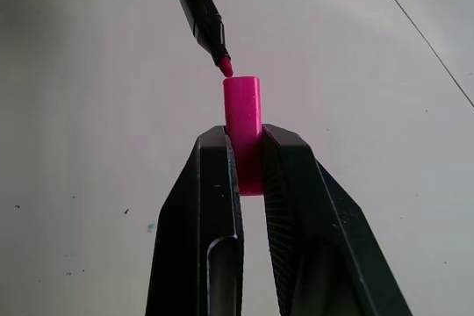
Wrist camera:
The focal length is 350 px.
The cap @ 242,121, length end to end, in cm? around 3.3 cm
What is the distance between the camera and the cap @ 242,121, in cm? around 9.5 cm
